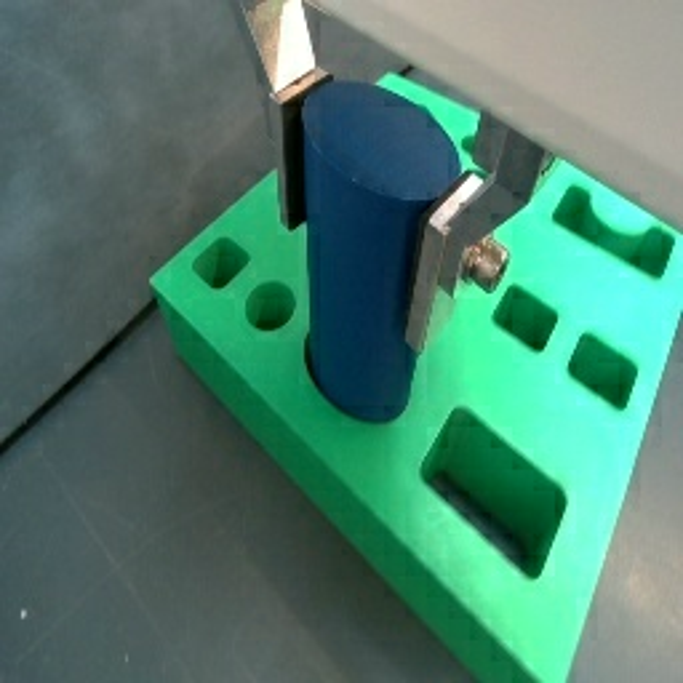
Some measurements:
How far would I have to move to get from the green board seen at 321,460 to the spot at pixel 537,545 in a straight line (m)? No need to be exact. 0.10 meters
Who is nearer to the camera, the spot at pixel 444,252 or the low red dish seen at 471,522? not in frame
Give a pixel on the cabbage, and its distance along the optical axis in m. not in view
